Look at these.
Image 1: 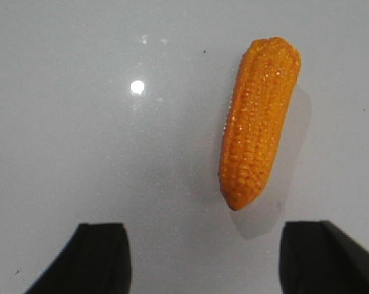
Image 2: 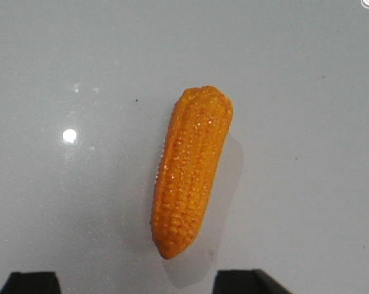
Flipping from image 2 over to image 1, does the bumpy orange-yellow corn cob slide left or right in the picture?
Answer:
Right
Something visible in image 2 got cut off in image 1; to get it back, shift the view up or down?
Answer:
Up
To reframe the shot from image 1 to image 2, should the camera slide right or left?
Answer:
Right
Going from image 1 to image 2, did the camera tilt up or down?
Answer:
Up
